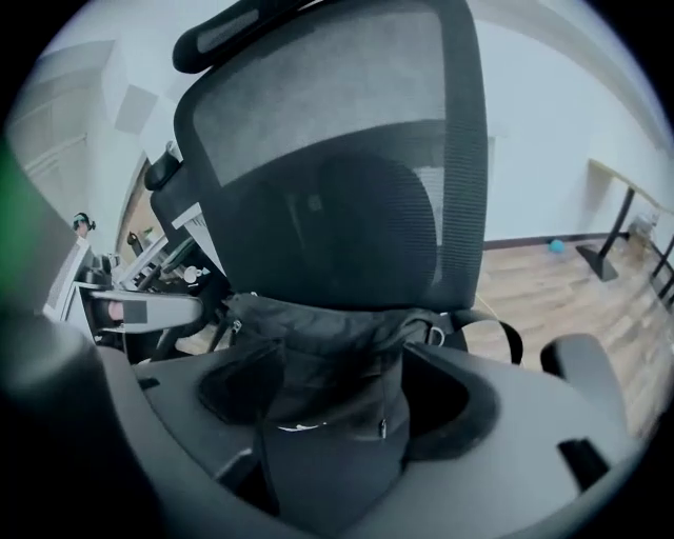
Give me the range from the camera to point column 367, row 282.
0.275 metres

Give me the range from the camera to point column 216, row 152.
0.205 metres

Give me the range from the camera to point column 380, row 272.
0.261 metres

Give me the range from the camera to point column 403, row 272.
0.254 metres

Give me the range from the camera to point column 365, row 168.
0.193 metres

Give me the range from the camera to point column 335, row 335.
0.282 metres

